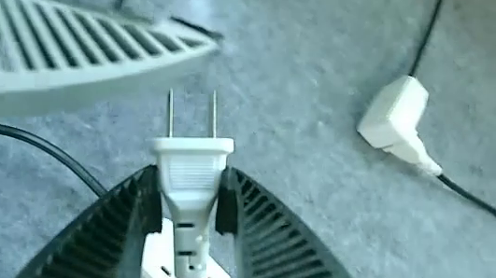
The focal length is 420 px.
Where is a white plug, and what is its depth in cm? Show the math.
Position in the image: (389, 124)
Endpoints: (396, 156), (428, 93)
Apparent size = sqrt((428 - 396)^2 + (156 - 93)^2) = 71 px
Real size ≈ 4.7 cm
Distance = focal length * real size / apparent size = 420 * 4.7 / 71 = 27.8 cm
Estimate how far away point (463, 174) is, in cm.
30.5
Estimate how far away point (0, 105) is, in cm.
6.8
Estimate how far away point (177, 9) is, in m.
0.263
